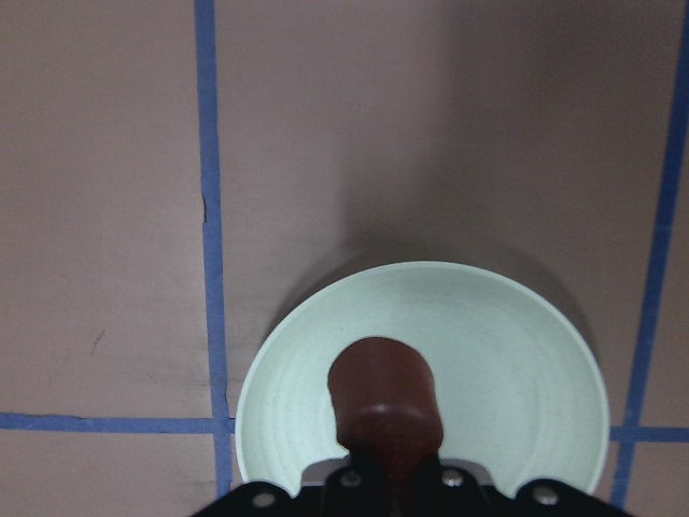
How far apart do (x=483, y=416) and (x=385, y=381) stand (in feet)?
0.597

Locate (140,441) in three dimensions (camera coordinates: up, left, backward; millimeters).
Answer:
(-111, 126, -300)

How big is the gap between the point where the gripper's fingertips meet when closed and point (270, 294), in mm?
136

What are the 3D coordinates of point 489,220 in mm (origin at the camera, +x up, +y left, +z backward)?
(20, -75, -267)

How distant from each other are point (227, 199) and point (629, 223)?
0.706 ft

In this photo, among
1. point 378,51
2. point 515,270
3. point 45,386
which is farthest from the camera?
point 45,386

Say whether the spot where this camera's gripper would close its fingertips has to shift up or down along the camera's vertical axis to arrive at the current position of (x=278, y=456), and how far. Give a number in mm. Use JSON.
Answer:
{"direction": "down", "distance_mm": 57}

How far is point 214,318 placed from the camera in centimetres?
28.2

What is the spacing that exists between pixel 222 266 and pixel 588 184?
7.92 inches

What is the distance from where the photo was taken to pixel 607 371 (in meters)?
0.284

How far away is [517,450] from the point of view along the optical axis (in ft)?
0.965

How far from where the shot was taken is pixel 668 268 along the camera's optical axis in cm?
27.0

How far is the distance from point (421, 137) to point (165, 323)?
17.6 cm

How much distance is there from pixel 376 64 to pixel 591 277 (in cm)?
16.2

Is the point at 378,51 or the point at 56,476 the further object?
the point at 56,476

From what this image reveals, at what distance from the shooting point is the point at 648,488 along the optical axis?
0.299 m

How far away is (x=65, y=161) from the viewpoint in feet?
0.870

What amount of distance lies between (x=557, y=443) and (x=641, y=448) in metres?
0.054

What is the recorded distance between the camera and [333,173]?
10.38 inches

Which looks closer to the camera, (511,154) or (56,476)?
(511,154)

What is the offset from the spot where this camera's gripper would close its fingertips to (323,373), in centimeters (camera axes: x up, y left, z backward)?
(-0.8, 2.7, -12.6)

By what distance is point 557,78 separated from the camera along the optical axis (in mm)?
251

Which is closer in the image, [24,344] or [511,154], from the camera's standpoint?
[511,154]

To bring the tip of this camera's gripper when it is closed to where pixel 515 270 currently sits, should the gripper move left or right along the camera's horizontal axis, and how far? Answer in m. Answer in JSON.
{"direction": "right", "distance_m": 0.079}

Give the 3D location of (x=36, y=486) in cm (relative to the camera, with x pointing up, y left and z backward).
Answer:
(-14.2, 19.5, -30.8)

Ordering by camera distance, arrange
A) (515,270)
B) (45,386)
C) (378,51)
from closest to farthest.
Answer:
(378,51) < (515,270) < (45,386)

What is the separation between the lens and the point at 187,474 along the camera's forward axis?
0.304m
